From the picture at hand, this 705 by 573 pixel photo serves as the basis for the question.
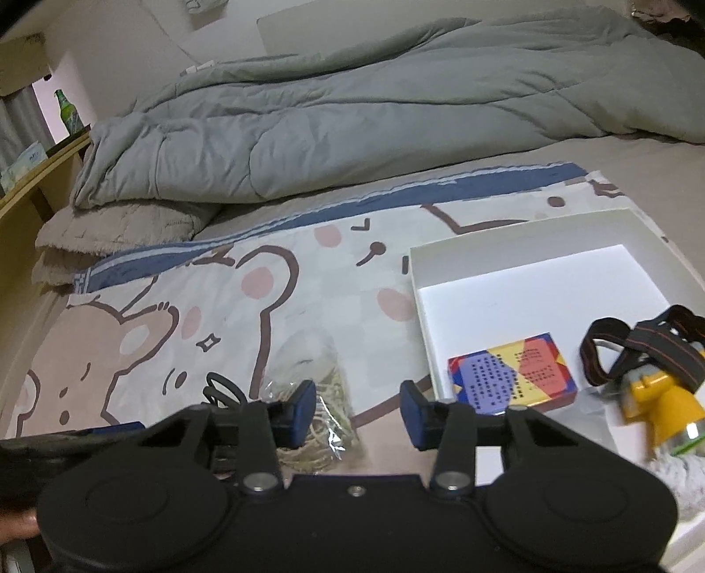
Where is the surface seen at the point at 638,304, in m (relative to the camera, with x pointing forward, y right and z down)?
(0.235, 0.274, -0.002)

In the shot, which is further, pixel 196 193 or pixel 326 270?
pixel 196 193

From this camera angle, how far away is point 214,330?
360 mm

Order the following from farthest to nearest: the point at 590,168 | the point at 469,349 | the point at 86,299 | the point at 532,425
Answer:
the point at 86,299 → the point at 590,168 → the point at 469,349 → the point at 532,425

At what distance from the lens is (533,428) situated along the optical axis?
7.6 centimetres

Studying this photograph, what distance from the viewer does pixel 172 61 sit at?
2.416ft

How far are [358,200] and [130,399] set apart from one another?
41.8 cm

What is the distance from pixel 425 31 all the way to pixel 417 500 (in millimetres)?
981

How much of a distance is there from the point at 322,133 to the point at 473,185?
0.28 m

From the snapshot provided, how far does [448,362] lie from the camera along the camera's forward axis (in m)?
0.24

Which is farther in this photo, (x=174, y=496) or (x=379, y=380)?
(x=379, y=380)

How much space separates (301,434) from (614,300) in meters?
0.31

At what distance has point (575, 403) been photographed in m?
0.20

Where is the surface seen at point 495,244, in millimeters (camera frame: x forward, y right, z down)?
(299, 133, -61)

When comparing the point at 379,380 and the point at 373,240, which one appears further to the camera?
the point at 373,240

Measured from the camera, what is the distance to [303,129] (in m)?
0.53

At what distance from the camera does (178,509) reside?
1.68 inches

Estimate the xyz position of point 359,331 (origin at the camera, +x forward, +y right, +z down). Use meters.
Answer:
(0.310, 0.000, 0.023)

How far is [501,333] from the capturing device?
26.7cm

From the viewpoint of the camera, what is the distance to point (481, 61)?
0.48 meters

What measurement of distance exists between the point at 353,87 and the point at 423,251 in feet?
1.43

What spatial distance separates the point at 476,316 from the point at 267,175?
17.05 inches

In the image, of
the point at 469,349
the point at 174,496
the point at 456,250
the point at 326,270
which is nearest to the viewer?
the point at 174,496
